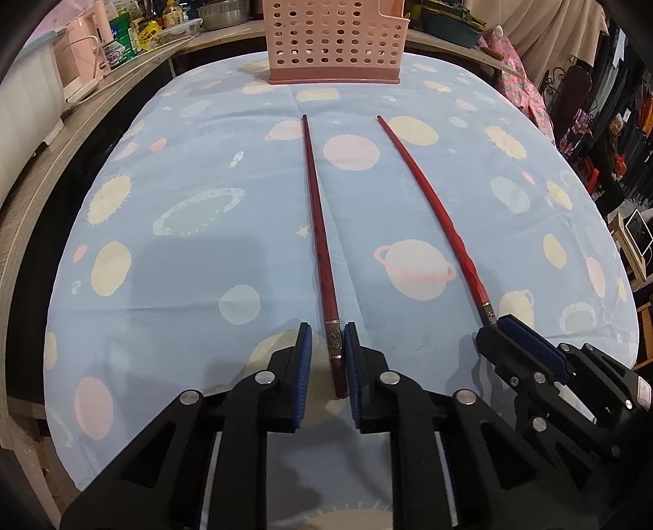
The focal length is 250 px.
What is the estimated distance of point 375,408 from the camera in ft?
0.221

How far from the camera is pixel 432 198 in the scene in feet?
0.562

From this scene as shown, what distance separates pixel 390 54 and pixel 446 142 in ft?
0.547

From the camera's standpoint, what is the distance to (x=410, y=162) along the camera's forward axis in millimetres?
189

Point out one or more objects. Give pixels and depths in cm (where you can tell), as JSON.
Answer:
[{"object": "pink basket", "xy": [335, 45]}, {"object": "table", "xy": [184, 294], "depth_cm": 13.5}]

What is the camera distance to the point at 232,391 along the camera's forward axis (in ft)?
0.223

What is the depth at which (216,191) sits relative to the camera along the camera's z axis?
0.566 feet

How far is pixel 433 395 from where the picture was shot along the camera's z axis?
0.072 meters

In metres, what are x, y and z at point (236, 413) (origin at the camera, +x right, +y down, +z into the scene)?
(-0.026, 0.043, 0.059)

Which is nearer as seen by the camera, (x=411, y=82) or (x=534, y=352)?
(x=534, y=352)

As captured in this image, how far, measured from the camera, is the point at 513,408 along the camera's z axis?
0.341ft

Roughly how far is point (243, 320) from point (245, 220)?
6.8cm

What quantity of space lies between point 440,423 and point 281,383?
0.055 metres

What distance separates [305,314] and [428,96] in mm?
325

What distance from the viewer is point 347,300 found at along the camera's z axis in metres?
0.137

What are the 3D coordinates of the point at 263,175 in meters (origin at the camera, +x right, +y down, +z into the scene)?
(-0.049, -0.069, 0.180)

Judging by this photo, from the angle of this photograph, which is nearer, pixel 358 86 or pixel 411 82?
pixel 358 86

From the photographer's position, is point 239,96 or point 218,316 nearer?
point 218,316
